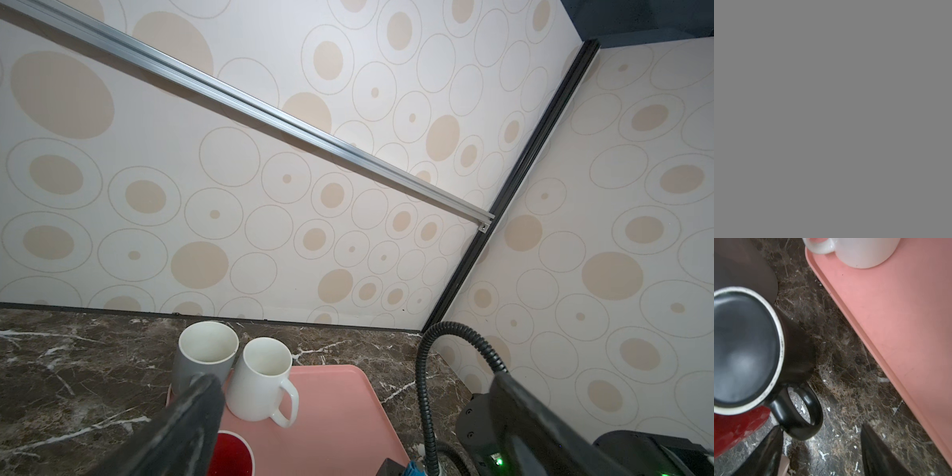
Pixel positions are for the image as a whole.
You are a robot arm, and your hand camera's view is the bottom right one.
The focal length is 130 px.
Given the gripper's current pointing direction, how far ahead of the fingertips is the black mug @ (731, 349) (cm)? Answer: Approximately 2.0 centimeters
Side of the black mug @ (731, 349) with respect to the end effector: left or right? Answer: Left
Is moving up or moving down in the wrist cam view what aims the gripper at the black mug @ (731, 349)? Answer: Up
